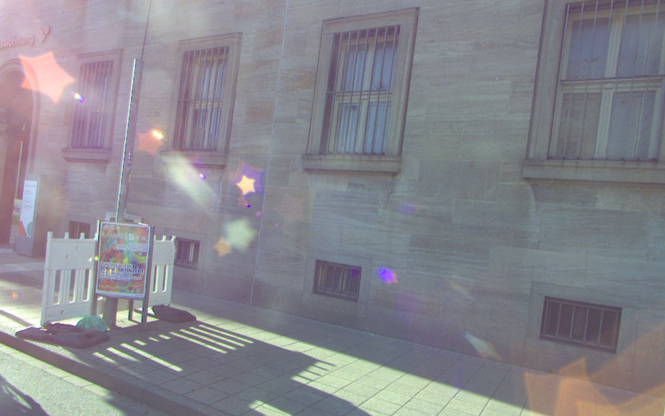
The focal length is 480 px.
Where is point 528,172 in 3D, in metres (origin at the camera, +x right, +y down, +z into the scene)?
(2.51, -0.43, 6.41)

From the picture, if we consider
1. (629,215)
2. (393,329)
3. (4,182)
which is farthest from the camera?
(4,182)

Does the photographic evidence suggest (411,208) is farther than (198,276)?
No

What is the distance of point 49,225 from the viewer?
11.1 metres

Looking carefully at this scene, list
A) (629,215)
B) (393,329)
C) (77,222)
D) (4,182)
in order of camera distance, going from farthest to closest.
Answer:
(4,182), (77,222), (393,329), (629,215)

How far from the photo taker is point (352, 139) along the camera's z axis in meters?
8.02

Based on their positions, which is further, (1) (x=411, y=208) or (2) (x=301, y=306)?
(2) (x=301, y=306)

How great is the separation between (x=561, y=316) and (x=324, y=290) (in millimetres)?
3468

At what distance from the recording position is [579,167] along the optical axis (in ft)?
20.2

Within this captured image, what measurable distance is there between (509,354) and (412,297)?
1.45 meters

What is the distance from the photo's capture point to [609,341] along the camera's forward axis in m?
6.01

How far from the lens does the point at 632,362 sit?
5.72 m

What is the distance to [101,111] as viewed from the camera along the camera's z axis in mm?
10858

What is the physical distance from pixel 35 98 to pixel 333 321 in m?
9.84

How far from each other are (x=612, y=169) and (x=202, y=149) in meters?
6.62

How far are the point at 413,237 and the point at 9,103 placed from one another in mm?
12864

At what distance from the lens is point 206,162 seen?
887 cm

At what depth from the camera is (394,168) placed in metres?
7.21

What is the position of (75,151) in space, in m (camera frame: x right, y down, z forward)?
(-5.97, -1.26, 10.72)

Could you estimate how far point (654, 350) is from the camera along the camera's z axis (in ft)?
18.6

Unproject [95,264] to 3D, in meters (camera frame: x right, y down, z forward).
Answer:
(-2.87, 0.65, 5.52)

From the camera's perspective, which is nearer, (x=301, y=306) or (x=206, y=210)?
(x=301, y=306)

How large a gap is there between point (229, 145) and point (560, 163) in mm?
5459
